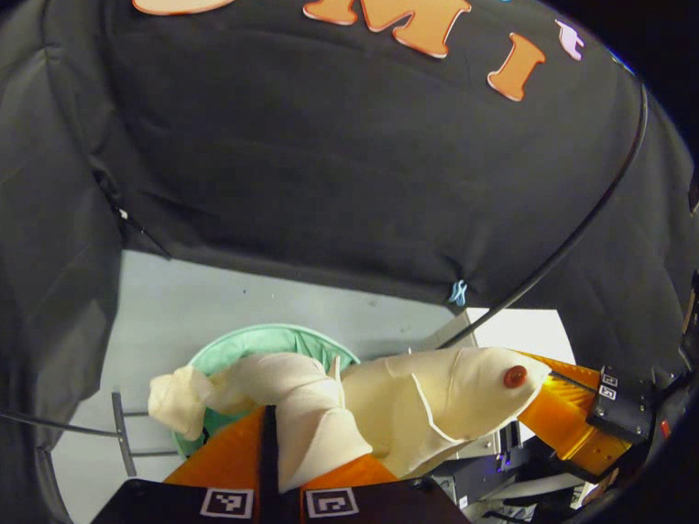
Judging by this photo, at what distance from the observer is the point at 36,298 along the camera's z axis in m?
0.41

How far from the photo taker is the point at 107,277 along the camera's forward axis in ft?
2.43

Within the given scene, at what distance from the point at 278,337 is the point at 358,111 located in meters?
0.62

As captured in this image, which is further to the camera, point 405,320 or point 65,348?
point 405,320

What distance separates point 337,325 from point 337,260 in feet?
0.90

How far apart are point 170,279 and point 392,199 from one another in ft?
2.71

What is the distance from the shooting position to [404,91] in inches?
23.36

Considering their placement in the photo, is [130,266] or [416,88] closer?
[416,88]

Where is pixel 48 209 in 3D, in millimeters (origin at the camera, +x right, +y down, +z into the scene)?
(-733, -178, 428)

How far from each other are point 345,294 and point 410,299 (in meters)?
0.32

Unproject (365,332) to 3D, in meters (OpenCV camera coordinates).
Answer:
(0.067, 0.301, 1.098)

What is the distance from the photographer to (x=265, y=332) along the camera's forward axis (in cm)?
55.0

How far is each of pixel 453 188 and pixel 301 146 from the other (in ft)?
1.51

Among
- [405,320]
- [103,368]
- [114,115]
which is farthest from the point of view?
[405,320]

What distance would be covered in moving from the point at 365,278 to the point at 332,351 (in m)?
0.62

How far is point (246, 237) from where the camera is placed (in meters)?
0.93

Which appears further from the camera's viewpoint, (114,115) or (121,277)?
(121,277)

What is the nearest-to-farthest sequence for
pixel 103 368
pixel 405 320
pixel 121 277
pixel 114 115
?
pixel 114 115 → pixel 103 368 → pixel 121 277 → pixel 405 320

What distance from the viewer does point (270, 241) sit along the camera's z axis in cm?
94.9

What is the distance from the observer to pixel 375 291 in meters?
1.22

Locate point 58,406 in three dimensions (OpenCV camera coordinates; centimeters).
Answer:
(-78.5, 46.5, 40.6)

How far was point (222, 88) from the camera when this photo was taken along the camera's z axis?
521mm

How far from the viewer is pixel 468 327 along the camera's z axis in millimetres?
544
